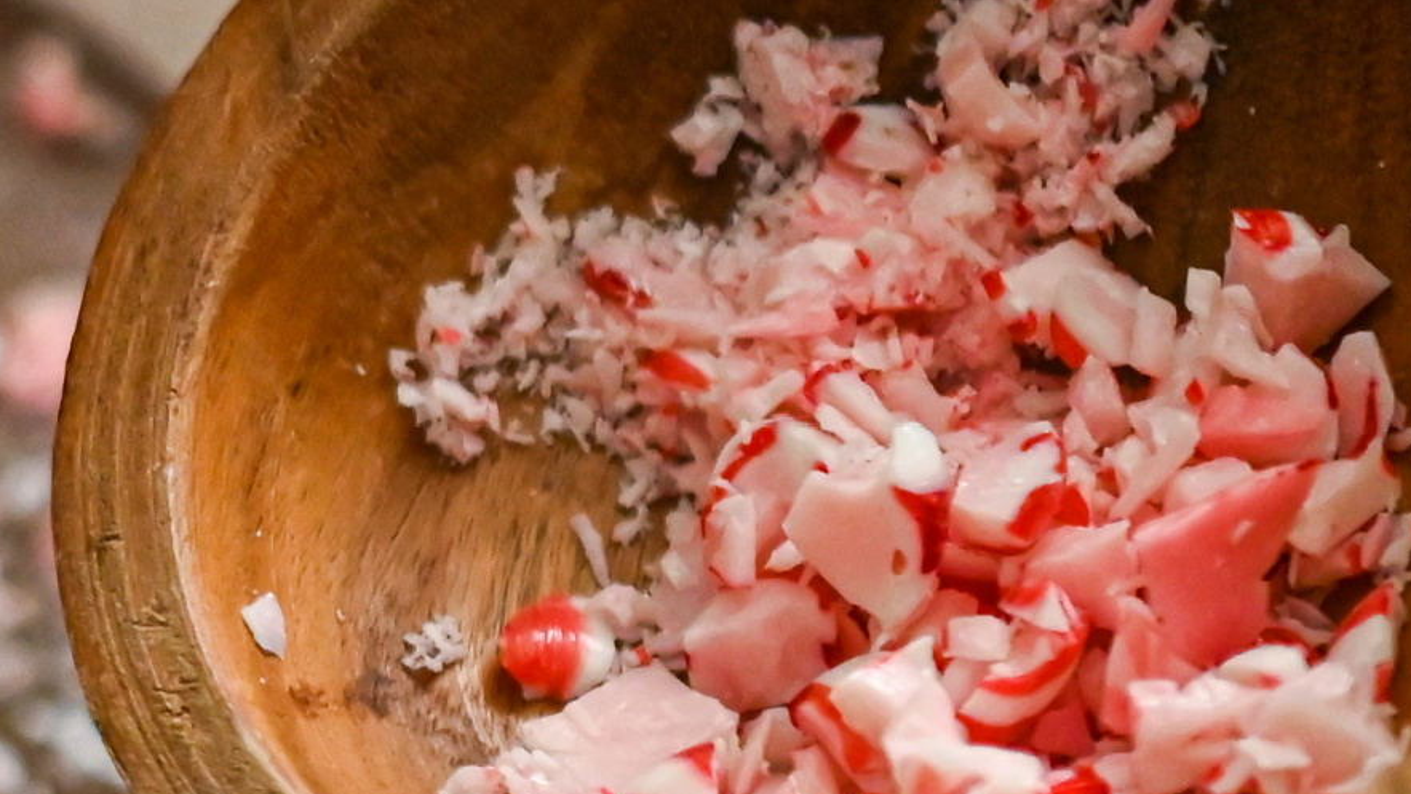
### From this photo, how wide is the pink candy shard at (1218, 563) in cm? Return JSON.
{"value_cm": 0.8}

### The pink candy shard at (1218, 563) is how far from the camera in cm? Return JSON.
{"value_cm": 30.2}

